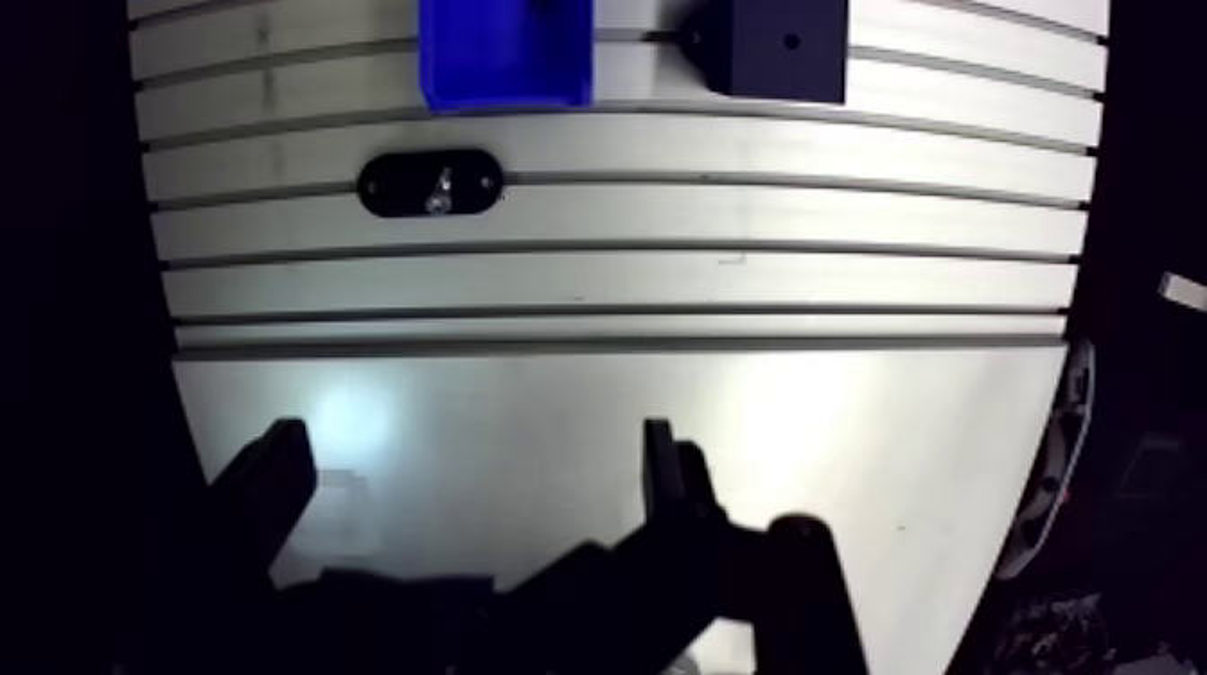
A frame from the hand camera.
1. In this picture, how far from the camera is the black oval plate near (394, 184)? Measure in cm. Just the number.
45.4
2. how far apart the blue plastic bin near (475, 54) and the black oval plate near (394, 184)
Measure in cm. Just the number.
10.6
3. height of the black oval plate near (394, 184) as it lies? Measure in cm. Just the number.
1.8
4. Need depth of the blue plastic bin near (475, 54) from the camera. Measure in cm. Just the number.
43.0
